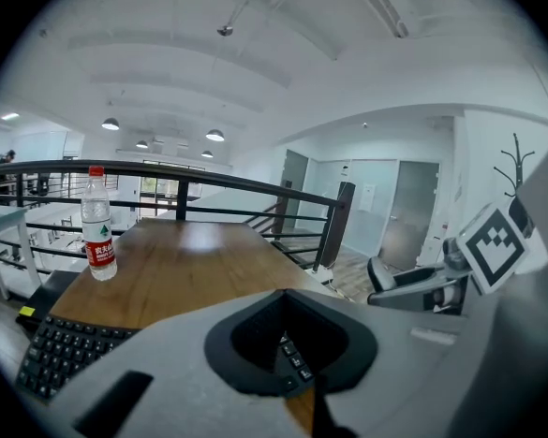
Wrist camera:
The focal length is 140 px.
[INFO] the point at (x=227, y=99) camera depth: 3.29 m
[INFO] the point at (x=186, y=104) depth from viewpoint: 3.37 m
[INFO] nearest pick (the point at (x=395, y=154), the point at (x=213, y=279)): the point at (x=213, y=279)
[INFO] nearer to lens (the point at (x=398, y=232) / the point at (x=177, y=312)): the point at (x=177, y=312)
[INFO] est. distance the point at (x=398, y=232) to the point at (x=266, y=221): 2.81 m
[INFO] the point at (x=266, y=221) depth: 2.71 m
